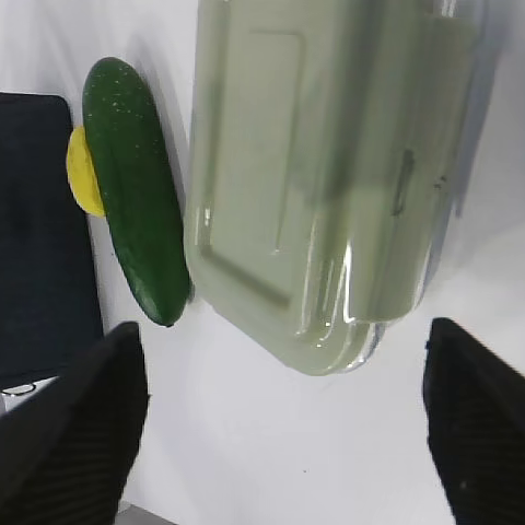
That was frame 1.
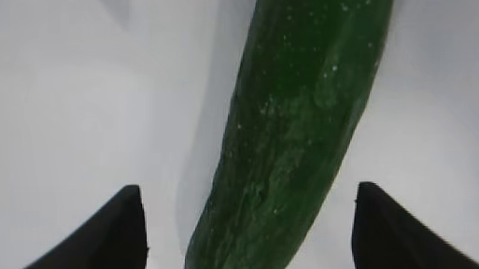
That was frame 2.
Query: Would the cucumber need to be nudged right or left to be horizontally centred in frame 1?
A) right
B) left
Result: A
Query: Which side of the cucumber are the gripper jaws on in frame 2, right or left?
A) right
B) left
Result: B
